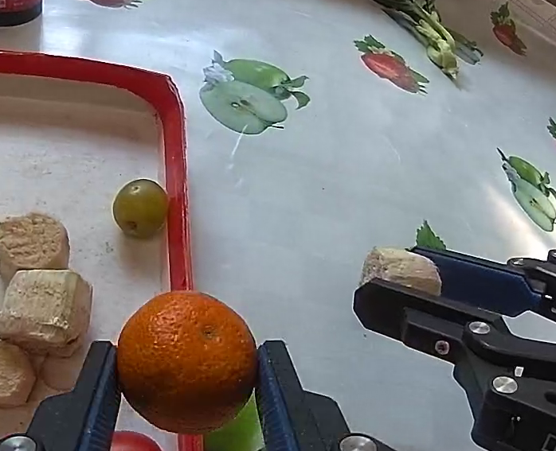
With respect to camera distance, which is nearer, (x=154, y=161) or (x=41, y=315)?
(x=41, y=315)

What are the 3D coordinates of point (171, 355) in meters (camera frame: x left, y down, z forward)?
(0.023, 0.029, 0.105)

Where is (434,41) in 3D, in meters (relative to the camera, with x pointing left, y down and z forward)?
(-0.181, -0.201, 0.502)

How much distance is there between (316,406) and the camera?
0.097 metres

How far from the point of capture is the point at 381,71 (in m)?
0.434

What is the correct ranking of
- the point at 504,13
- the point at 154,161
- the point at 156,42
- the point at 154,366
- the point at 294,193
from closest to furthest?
the point at 154,366
the point at 154,161
the point at 294,193
the point at 156,42
the point at 504,13

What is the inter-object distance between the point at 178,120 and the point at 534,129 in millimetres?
432

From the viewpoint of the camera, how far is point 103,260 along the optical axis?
0.215 meters

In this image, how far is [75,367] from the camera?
0.179m

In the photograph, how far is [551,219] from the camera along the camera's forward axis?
39.3 centimetres

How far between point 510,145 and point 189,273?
380 mm

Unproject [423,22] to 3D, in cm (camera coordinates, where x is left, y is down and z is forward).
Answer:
(-17.8, -23.4, 52.5)

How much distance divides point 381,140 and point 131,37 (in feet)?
0.668

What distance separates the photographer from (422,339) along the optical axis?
0.512ft

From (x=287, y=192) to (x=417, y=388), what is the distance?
0.437 ft

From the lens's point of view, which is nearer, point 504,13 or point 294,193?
point 294,193

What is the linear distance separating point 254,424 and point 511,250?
242 millimetres

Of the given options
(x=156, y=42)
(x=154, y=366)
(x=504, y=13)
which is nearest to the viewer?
(x=154, y=366)

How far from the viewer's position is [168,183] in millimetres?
244

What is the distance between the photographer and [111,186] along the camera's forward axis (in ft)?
0.796

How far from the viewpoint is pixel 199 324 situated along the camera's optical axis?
0.111m

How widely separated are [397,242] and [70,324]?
0.201 m

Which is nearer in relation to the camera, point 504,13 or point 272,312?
point 272,312
